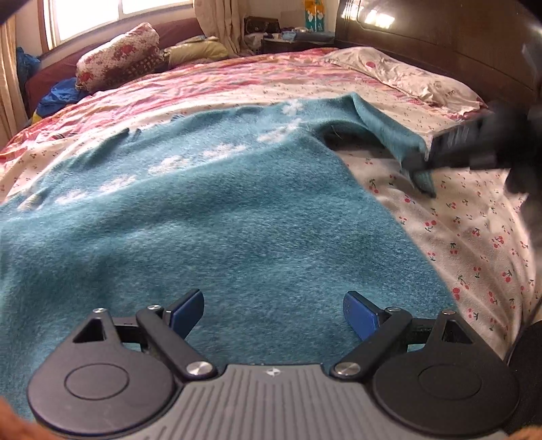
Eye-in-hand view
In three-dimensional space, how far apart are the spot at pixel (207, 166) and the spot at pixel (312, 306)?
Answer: 7.2 in
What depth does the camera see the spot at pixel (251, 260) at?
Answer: 7.5 in
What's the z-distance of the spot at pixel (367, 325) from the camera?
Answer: 4.2 in
